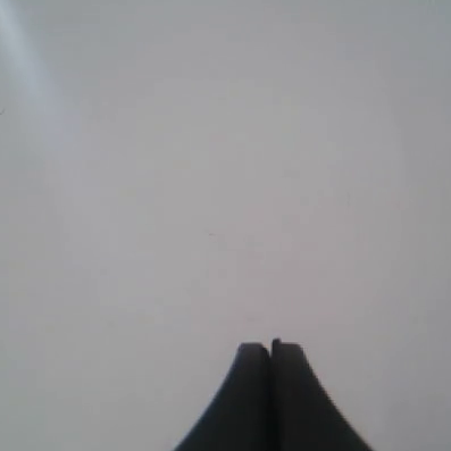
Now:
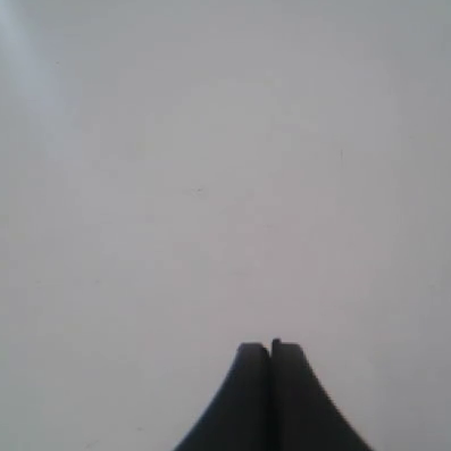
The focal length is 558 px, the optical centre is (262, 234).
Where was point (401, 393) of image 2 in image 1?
[407, 445]
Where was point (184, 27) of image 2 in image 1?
[197, 73]
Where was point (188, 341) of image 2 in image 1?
[198, 388]
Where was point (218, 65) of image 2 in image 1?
[230, 110]
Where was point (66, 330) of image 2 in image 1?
[80, 374]
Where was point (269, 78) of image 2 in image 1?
[279, 125]
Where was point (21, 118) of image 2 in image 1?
[39, 161]
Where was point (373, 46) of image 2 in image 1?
[379, 93]
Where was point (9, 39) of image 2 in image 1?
[29, 82]
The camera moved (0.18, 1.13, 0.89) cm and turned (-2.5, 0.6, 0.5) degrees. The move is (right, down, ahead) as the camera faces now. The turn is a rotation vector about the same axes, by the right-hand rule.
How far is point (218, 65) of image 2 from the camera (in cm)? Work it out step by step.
In image 1: (230, 110)
Lens distortion: small
Corrected for the turn = (230, 110) rotated by (2.5, -0.6, -0.5) degrees = (223, 84)
Disparity in y = 84 - 65 = 19 px
Pixels from centre = 84 - 234 = -150 px
Depth = (focal length * move down - pixels from centre * move ahead) / disparity = (558 * 1.13 - (-150) * 0.89) / 19 = (630.54 - (-133.5)) / 19 = 764.04 / 19 = 40.2 cm
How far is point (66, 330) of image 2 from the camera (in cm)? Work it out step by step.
In image 1: (80, 374)
Lens distortion: small
Corrected for the turn = (80, 374) rotated by (2.5, -0.6, -0.5) degrees = (76, 350)
Disparity in y = 350 - 330 = 20 px
Pixels from centre = 350 - 234 = 116 px
Depth = (focal length * move down - pixels from centre * move ahead) / disparity = (558 * 1.13 - 116 * 0.89) / 20 = (630.54 - 103.24) / 20 = 527.3 / 20 = 26.4 cm
